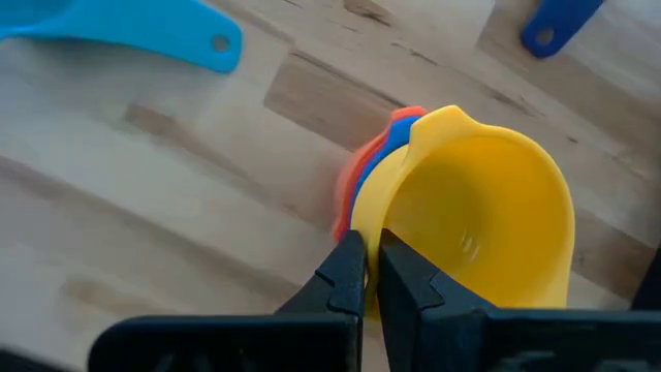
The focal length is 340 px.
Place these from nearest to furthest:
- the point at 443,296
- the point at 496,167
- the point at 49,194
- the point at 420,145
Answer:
the point at 443,296, the point at 420,145, the point at 496,167, the point at 49,194

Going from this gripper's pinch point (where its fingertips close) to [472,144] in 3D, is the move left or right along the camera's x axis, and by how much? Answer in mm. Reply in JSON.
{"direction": "right", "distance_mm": 40}

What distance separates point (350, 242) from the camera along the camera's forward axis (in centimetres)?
9.4

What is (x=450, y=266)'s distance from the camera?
14.4 cm

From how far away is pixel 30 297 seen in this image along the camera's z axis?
0.598ft

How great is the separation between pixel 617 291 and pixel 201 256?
300 millimetres

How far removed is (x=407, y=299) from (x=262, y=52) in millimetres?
174

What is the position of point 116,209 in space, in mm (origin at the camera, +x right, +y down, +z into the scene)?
(-124, 13, 187)

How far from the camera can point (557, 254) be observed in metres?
0.119

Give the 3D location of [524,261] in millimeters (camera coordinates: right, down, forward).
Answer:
(72, 29, 128)

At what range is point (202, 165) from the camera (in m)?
0.194

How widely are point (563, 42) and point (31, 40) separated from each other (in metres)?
0.315

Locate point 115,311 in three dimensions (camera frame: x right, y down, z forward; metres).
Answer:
(-0.128, 0.072, 0.190)

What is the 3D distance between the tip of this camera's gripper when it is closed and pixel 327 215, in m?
0.101

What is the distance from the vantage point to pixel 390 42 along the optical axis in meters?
0.208

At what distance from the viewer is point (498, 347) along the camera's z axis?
0.119 ft

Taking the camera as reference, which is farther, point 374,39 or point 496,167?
point 374,39

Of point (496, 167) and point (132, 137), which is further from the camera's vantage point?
point (132, 137)

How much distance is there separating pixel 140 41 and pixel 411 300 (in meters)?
0.177

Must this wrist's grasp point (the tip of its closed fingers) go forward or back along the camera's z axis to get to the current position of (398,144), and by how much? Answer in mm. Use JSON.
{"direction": "forward", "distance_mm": 37}

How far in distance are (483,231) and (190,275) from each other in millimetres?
162

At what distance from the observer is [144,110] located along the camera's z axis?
0.610 feet

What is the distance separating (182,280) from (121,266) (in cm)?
3.4

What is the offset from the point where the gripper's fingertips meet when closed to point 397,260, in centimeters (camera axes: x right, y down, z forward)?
(0.4, -0.1, -2.9)

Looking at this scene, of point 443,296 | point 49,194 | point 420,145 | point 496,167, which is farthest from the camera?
point 49,194

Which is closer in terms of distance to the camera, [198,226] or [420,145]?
[420,145]

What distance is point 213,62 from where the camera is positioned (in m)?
0.182
